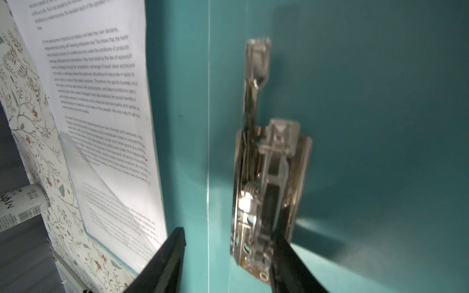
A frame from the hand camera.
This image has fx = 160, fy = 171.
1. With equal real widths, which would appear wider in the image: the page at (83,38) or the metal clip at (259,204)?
The metal clip.
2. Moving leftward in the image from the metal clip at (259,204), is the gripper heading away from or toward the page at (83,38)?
Toward.
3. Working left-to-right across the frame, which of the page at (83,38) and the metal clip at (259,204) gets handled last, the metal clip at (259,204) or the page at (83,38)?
The metal clip.
